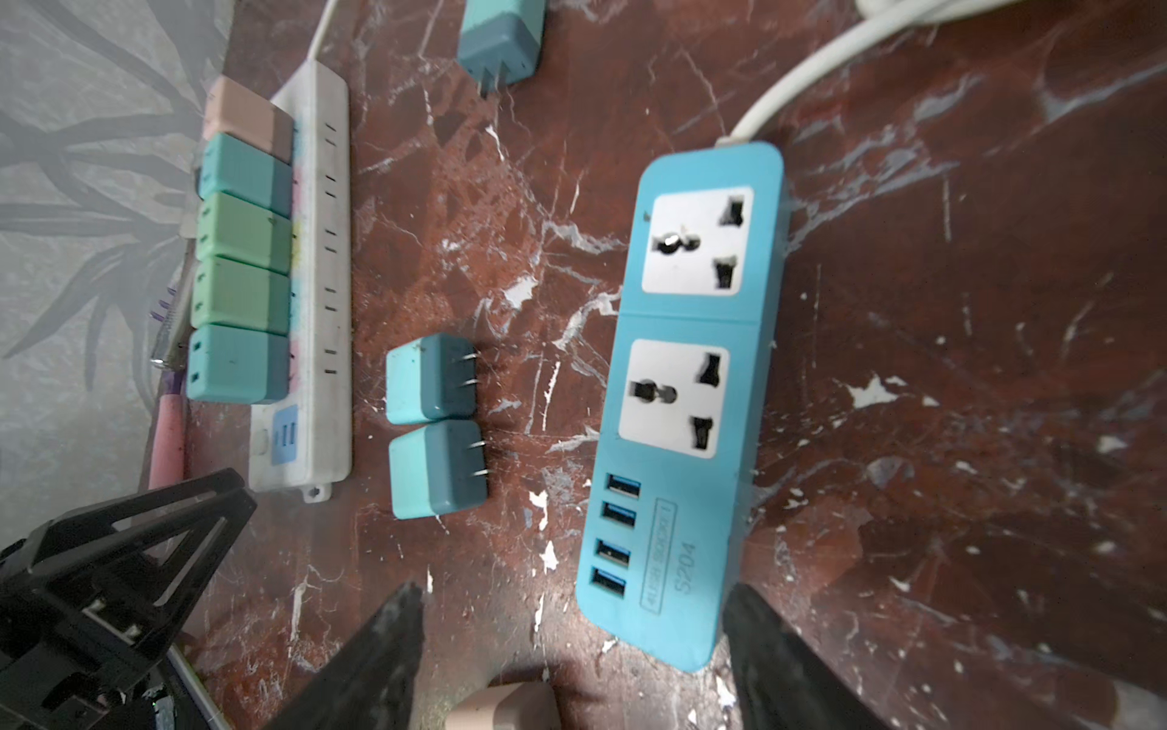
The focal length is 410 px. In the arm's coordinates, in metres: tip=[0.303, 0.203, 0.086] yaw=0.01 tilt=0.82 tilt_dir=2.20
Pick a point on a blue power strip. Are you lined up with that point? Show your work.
Blue power strip: pixel (707, 249)
Going straight down, the gripper lands at: (651, 555)
Offset right in the picture ≈ 0.024 m
Offset up in the picture ≈ 0.095 m
Picture right, in the arm's axes = (cos(yaw), sin(yaw)) = (cos(0.01), sin(0.01)) = (1.000, 0.010)
Picture up, in the arm's axes = (-sin(yaw), cos(yaw)) = (-0.010, 1.000)
Move = offset right × picture right + offset up × picture up = 0.024 × (1.000, 0.010) + 0.095 × (-0.010, 1.000) = (0.023, 0.095) m
New position = tip + move = (0.303, 0.203) + (0.023, 0.095) = (0.326, 0.298) m
Length of the move = √(0.023² + 0.095²) = 0.098 m
Lined up (within 0.02 m)? 0.098 ≥ 0.02, so no
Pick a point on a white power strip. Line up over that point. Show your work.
White power strip: pixel (301, 429)
Going straight down, the gripper lands at: (651, 555)
Offset right in the picture ≈ -0.230 m
Offset up in the picture ≈ 0.042 m
Picture right, in the arm's axes = (cos(yaw), sin(yaw)) = (cos(0.01), sin(0.01)) = (1.000, 0.010)
Picture up, in the arm's axes = (-sin(yaw), cos(yaw)) = (-0.010, 1.000)
Move = offset right × picture right + offset up × picture up = -0.230 × (1.000, 0.010) + 0.042 × (-0.010, 1.000) = (-0.230, 0.040) m
New position = tip + move = (0.303, 0.203) + (-0.230, 0.040) = (0.073, 0.243) m
Length of the move = √((-0.230)² + 0.040²) = 0.233 m
Lined up before the move (within 0.02 m)? 0.233 ≥ 0.02, so no
